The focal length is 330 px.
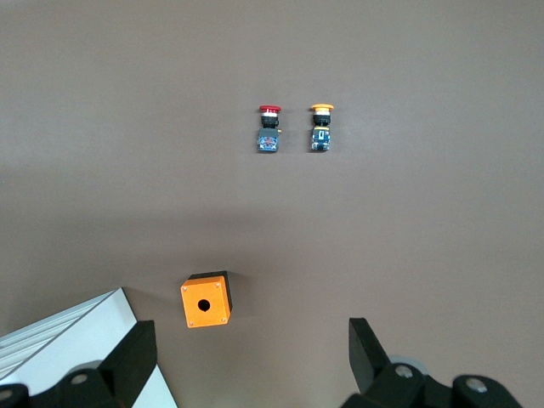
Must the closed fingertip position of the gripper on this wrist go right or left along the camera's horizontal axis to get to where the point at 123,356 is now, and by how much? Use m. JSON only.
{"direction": "left", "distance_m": 0.043}

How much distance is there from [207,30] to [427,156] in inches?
17.68

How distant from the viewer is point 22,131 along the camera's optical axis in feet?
1.986

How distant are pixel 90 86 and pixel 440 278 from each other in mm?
739

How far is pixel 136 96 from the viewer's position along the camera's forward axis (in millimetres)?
592

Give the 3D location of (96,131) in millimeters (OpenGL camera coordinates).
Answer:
(-327, 137, -602)

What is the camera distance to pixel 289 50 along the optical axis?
57.2 centimetres

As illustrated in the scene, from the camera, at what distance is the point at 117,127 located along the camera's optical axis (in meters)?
0.600

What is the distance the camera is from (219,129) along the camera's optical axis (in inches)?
23.40

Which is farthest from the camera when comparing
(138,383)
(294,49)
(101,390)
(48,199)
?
(48,199)

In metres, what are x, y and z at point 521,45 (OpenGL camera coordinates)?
(0.424, 0.274, -0.559)

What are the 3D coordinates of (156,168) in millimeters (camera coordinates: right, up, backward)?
(-217, 68, -608)

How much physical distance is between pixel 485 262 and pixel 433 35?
1.380 feet

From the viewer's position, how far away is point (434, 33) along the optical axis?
56.1 cm

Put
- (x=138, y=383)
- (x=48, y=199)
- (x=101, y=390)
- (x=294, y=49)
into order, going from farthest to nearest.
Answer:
(x=48, y=199)
(x=294, y=49)
(x=138, y=383)
(x=101, y=390)

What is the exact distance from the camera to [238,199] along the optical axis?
2.001 feet

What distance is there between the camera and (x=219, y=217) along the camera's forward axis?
0.616 m

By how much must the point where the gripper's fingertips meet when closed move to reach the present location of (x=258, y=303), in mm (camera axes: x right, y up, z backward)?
(-19, -131, -472)

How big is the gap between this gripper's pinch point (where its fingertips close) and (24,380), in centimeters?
38.1

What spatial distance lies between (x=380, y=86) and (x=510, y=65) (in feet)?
0.738

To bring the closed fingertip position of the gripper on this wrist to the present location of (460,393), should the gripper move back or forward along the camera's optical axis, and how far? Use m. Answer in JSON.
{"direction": "back", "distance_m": 0.070}

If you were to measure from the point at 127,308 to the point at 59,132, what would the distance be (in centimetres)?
35.6

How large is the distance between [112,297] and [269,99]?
0.456 m

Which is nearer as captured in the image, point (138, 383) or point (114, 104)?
point (138, 383)

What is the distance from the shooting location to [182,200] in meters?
0.614

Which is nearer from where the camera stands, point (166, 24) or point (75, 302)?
point (166, 24)
